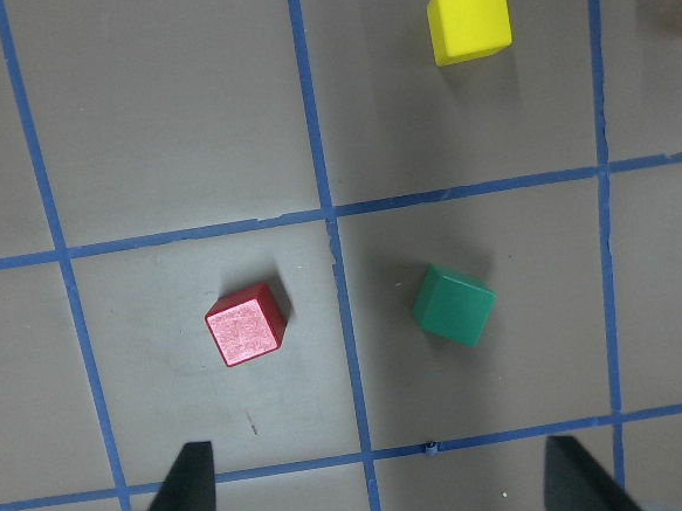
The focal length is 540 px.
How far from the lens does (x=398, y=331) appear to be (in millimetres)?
493

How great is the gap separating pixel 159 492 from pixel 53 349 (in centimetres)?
43.0

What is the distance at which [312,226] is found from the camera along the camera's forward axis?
47.2 cm

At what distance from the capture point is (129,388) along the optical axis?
49.6 centimetres

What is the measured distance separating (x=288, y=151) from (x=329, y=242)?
8.6 cm

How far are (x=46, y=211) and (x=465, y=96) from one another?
1.212 feet

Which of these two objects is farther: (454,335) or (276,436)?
(276,436)

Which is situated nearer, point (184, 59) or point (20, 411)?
point (184, 59)

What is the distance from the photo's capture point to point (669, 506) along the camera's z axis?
0.532 metres

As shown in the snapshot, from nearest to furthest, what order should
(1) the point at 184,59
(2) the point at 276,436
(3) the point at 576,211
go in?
(1) the point at 184,59 → (3) the point at 576,211 → (2) the point at 276,436

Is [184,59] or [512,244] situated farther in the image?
[512,244]

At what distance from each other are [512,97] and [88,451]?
0.499 meters

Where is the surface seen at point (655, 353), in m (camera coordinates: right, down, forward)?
(0.291, 0.091, 0.505)

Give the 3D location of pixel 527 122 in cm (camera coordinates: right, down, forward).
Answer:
(15.7, -11.3, 46.0)

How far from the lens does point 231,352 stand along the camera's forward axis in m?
0.437

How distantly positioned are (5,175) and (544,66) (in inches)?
18.22

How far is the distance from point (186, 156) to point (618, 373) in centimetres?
43.7

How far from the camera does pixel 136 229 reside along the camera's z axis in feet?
1.536

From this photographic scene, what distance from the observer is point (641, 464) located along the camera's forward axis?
20.72 inches

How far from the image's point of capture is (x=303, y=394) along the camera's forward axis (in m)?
0.503

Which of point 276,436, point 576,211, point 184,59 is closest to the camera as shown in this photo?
point 184,59

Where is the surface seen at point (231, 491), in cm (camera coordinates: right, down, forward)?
(-10.6, 22.7, 52.0)

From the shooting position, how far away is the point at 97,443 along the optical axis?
506 millimetres
